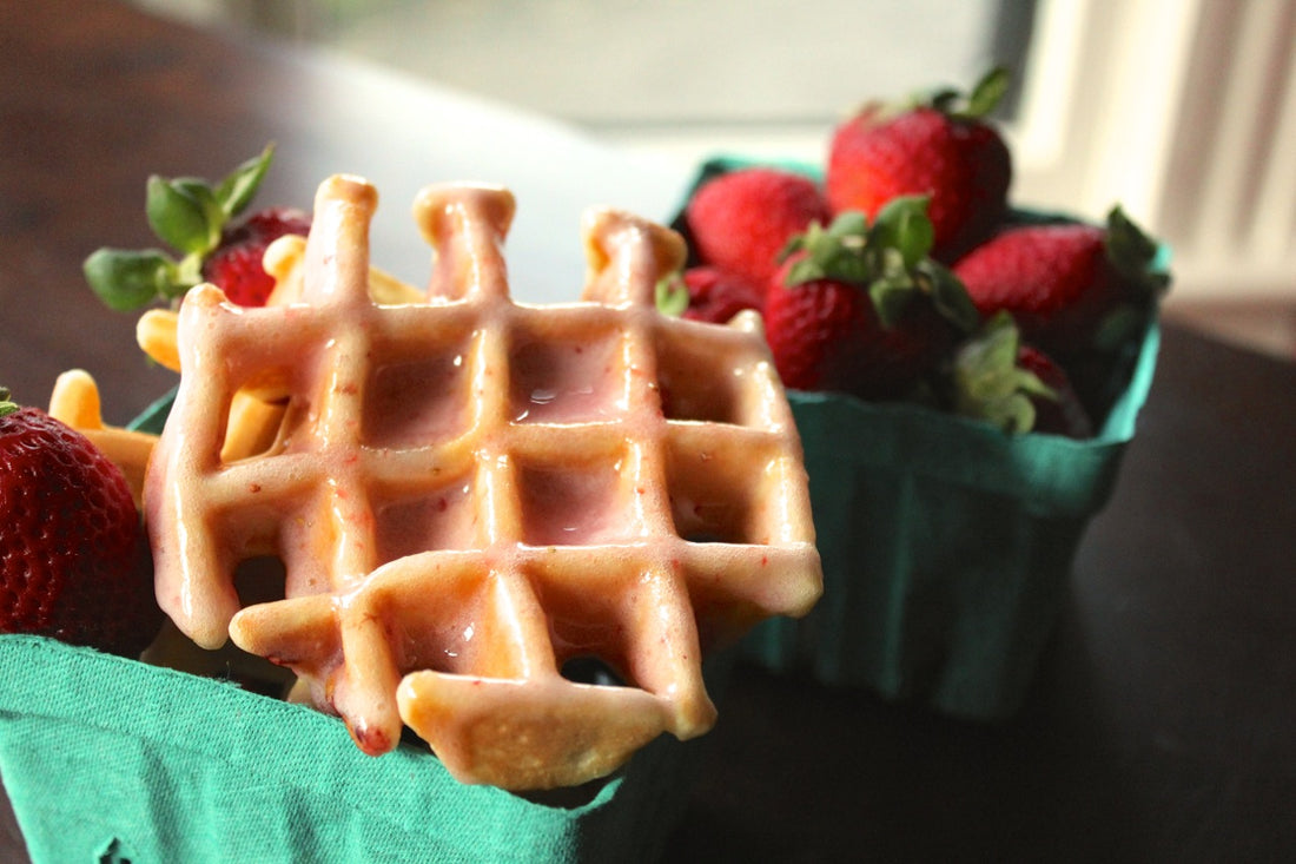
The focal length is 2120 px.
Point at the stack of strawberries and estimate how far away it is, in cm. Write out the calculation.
Position in the image: (924, 272)
Opposite edges: (683, 215), (1142, 327)
Apparent size = sqrt((1142 - 683)^2 + (327 - 215)^2) = 472 px
Physical size: about 9.5 cm
Depth = focal length * physical size / apparent size = 2120 * 9.5 / 472 = 42.7 cm
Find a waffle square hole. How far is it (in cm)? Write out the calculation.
Position in the image: (587, 622)
Opposite edges: (568, 571), (612, 685)
Apparent size = sqrt((612 - 568)^2 + (685 - 571)^2) = 122 px
Physical size: about 1.8 cm
Depth = focal length * physical size / apparent size = 2120 * 1.8 / 122 = 31.3 cm
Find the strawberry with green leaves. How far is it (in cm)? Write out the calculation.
Position in the image: (198, 242)
Opposite edges: (92, 288), (299, 210)
Apparent size = sqrt((299 - 92)^2 + (288 - 210)^2) = 221 px
Physical size: about 3.9 cm
Depth = focal length * physical size / apparent size = 2120 * 3.9 / 221 = 37.4 cm
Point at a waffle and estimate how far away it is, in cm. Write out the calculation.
Position in the image: (488, 493)
Opposite edges: (171, 415), (819, 576)
Apparent size = sqrt((819 - 171)^2 + (576 - 415)^2) = 668 px
Physical size: about 9.8 cm
Depth = focal length * physical size / apparent size = 2120 * 9.8 / 668 = 31.1 cm
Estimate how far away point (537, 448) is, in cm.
31.9
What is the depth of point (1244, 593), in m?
0.439
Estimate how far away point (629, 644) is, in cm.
30.8
